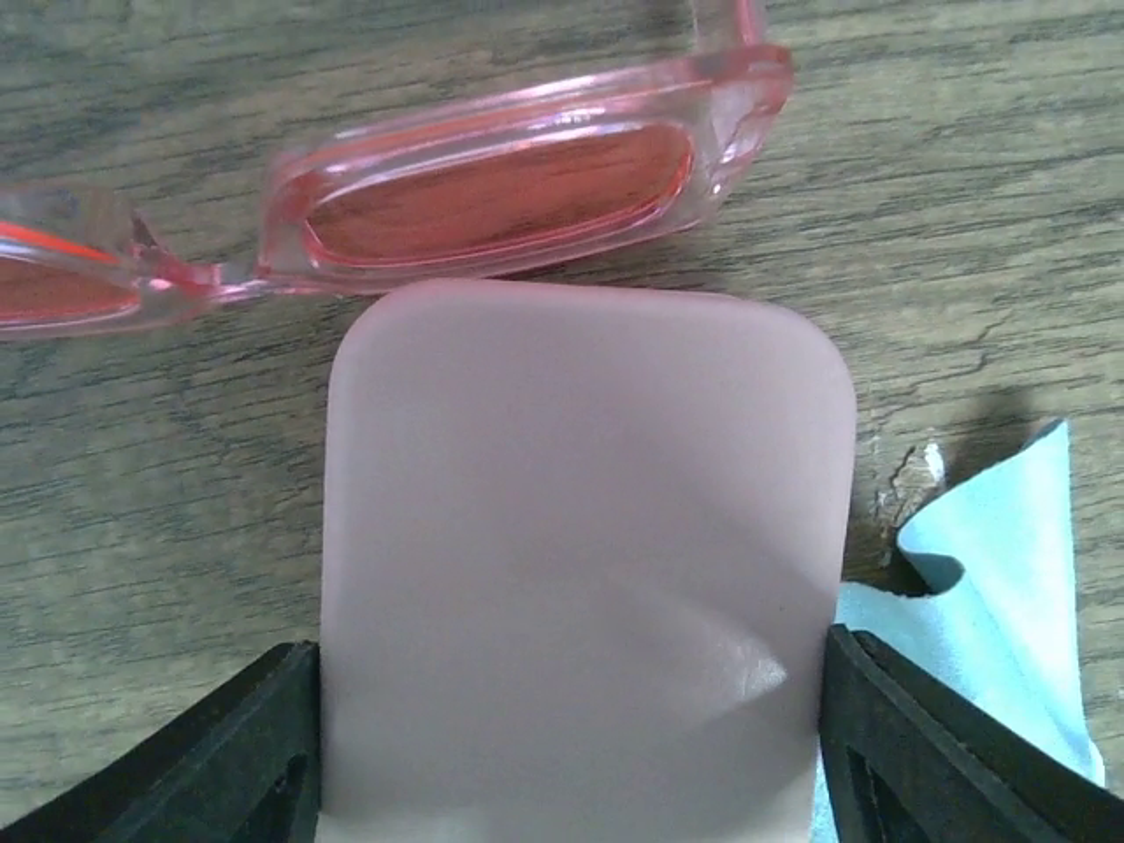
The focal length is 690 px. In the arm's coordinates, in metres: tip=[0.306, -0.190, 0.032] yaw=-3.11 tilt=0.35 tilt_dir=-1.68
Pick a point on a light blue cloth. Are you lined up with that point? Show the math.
Light blue cloth: at (989, 545)
Where the gripper would land: (573, 678)
Error right in the picture ≈ 0.072 m
Error up in the picture ≈ 0.012 m
Picture right, in the arm's axes = (cos(yaw), sin(yaw)) = (cos(-3.11), sin(-3.11)) = (-1.000, -0.032)
Picture up, in the arm's axes = (-sin(yaw), cos(yaw)) = (0.032, -1.000)
Move = error right × picture right + error up × picture up = 0.072 × (-1.000, -0.032) + 0.012 × (0.032, -1.000) = (-0.072, -0.014) m
Goal = tip + move = (0.306, -0.190) + (-0.072, -0.014) = (0.234, -0.204) m
Length of the move = √((-0.072)² + (-0.014)²) = 0.073 m
Lined up (within 0.02 m)? 0.073 ≥ 0.02, so no
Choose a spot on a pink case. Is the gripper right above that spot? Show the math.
Pink case: at (587, 487)
Where the gripper would land: (573, 678)
Error right in the picture ≈ 0.002 m
Error up in the picture ≈ 0.028 m
Picture right, in the arm's axes = (cos(yaw), sin(yaw)) = (cos(-3.11), sin(-3.11)) = (-1.000, -0.032)
Picture up, in the arm's axes = (-sin(yaw), cos(yaw)) = (0.032, -1.000)
Move = error right × picture right + error up × picture up = 0.002 × (-1.000, -0.032) + 0.028 × (0.032, -1.000) = (-0.001, -0.028) m
Goal = tip + move = (0.306, -0.190) + (-0.001, -0.028) = (0.305, -0.218) m
Length of the move = √((-0.001)² + (-0.028)²) = 0.028 m
Lined up (within 0.02 m)? 0.028 ≥ 0.02, so no
